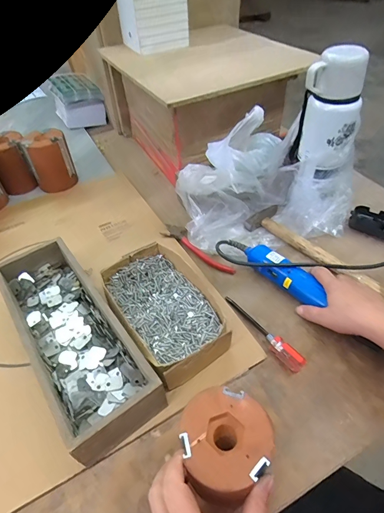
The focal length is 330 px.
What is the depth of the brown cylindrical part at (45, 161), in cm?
65.7
